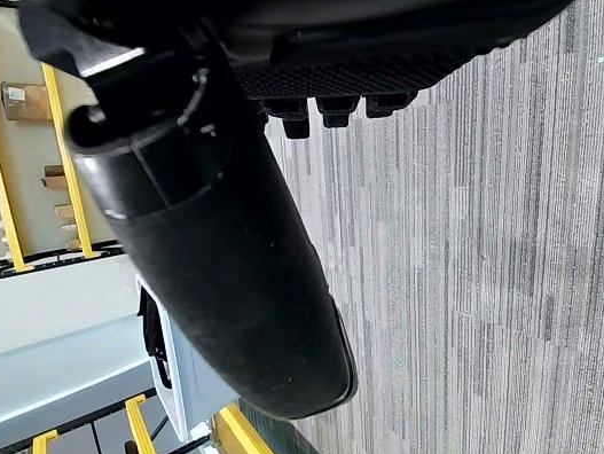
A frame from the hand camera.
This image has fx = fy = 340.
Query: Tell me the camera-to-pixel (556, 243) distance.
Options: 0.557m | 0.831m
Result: 0.557m
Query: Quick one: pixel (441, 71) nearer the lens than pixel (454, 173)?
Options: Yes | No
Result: Yes
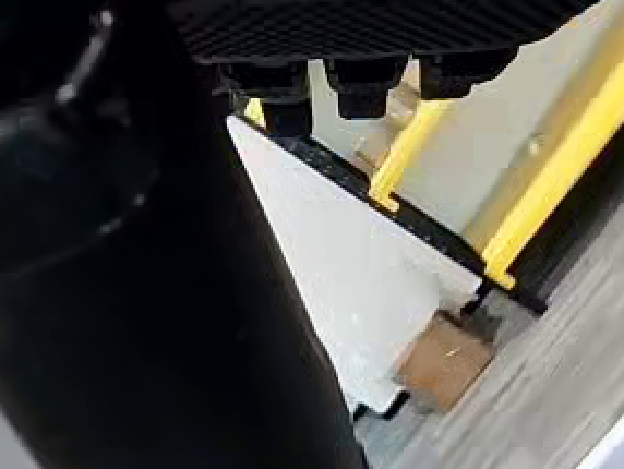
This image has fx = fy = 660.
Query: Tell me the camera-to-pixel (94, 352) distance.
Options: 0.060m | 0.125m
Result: 0.060m
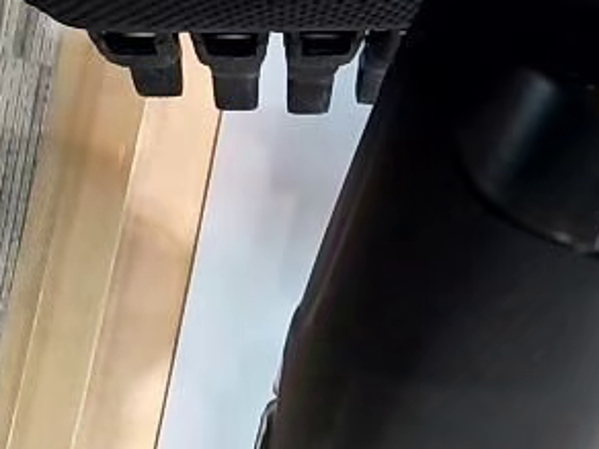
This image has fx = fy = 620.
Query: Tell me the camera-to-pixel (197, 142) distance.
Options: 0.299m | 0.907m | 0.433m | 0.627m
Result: 0.433m
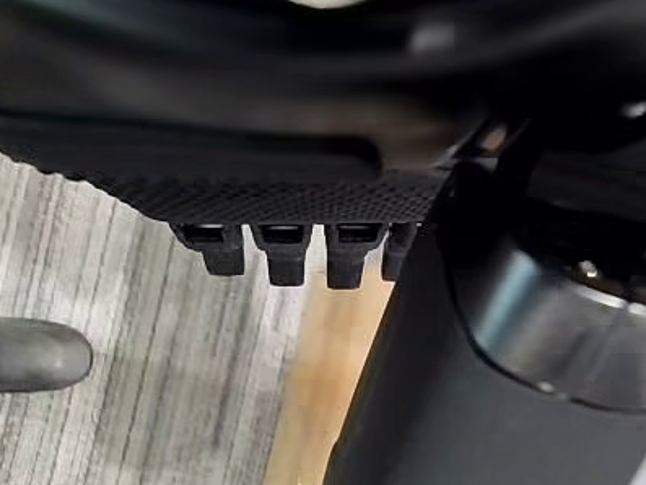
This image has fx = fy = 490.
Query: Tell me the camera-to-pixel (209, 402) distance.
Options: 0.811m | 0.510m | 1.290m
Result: 0.510m
